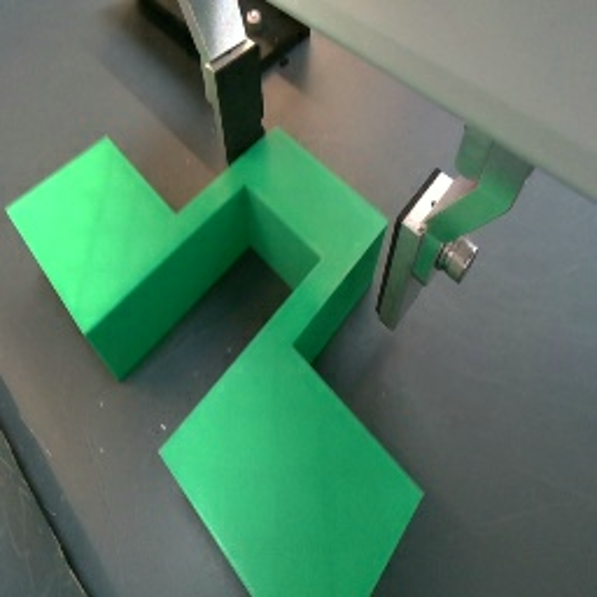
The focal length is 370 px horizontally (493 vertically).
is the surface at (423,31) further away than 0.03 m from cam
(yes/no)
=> yes
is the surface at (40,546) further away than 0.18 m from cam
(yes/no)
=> no
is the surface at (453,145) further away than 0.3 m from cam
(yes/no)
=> no
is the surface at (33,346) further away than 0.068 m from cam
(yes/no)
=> yes
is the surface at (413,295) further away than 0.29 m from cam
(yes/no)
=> no
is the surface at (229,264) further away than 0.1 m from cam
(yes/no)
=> yes
